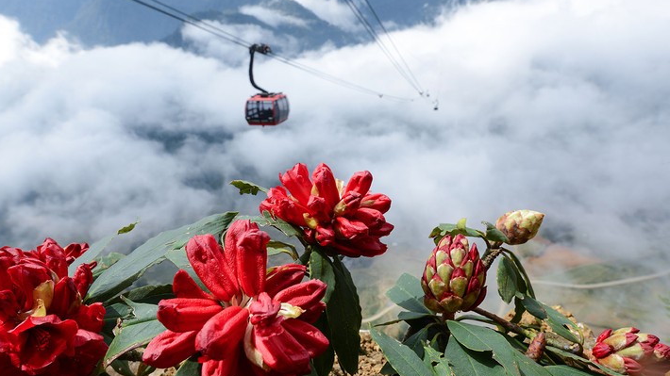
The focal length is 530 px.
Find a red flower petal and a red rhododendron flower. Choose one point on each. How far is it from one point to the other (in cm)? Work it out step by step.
Red flower petal: at (249, 257), depth ≈ 30.8 cm
Red rhododendron flower: at (332, 210), depth ≈ 42.7 cm
Gap across the image ≈ 5.9 cm
Depth gap = 42.7 - 30.8 = 11.9 cm
Total distance = √(gap across the image² + depth gap²) = √(5.9² + 11.9²) = 13.3 cm
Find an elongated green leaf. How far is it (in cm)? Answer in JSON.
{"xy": [152, 255], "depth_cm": 41.0}
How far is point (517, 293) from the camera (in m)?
0.503
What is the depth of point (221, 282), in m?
0.315
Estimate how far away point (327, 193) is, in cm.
42.3
